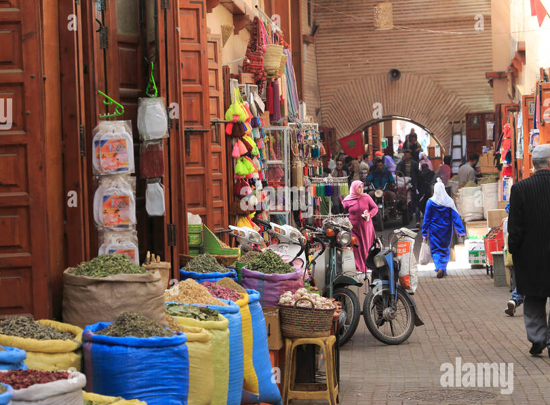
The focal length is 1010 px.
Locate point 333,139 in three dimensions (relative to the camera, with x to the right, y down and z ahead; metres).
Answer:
(1.73, -1.87, 30.05)

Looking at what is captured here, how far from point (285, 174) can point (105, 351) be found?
34.4 ft

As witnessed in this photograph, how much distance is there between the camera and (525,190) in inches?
374

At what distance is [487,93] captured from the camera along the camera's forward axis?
29137 mm

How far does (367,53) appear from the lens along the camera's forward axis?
2990cm

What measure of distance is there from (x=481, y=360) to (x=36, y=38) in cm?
527

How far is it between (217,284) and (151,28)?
7.61ft

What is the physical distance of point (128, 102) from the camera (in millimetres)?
8255

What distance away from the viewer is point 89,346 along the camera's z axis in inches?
198

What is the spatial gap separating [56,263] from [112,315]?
963 millimetres

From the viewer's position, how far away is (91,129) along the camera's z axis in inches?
284

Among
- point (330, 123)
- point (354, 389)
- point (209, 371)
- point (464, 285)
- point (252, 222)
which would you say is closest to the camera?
point (209, 371)

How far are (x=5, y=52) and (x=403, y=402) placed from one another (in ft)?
12.9

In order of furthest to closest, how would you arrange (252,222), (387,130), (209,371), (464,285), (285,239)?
(387,130) → (464,285) → (252,222) → (285,239) → (209,371)

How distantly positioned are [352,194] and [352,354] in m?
3.64

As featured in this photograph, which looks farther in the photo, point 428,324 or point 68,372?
point 428,324

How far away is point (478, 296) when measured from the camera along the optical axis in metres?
14.6

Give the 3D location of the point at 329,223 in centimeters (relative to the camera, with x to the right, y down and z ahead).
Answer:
(57, 22, 1063)

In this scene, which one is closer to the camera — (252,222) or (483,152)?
(252,222)

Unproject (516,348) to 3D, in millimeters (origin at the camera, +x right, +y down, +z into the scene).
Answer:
(2402, 1451, 10029)

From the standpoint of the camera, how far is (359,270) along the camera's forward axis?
12620mm

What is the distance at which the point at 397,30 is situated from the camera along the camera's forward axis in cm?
2965
